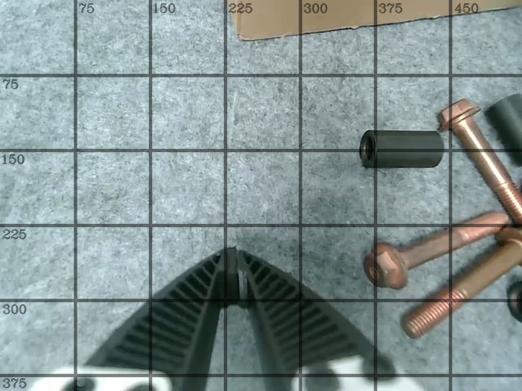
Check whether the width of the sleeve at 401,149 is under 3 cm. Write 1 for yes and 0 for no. 1
